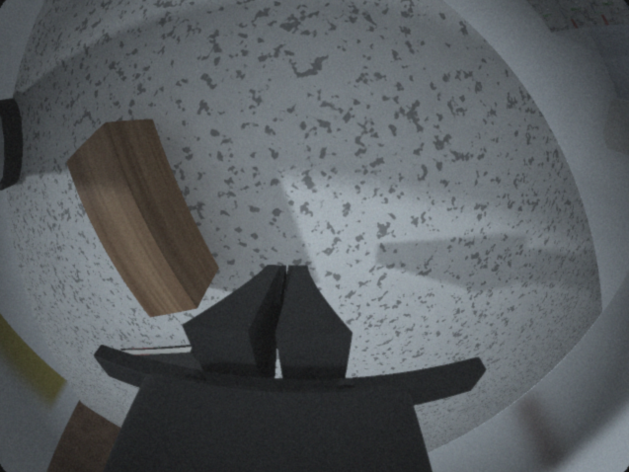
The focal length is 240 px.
Query: Distance of the block @ column 142, row 216 from the lens? No need to be exact.
Result: Around 84 millimetres
Query: Distance of the surface at column 179, row 27 from the lens? No need to be exact.
Result: Around 78 millimetres
Query: Distance of the surface at column 84, row 117 from the lens? No need to be exact.
Result: Around 91 millimetres
